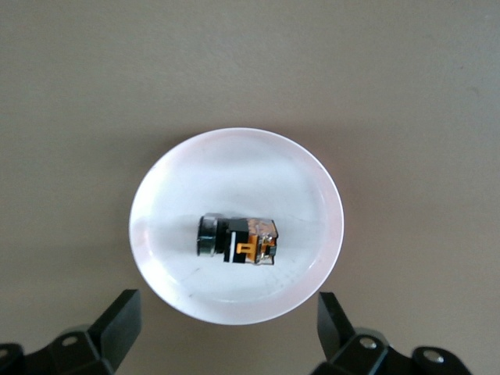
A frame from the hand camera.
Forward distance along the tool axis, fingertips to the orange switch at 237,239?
0.08 m from the fingertips.

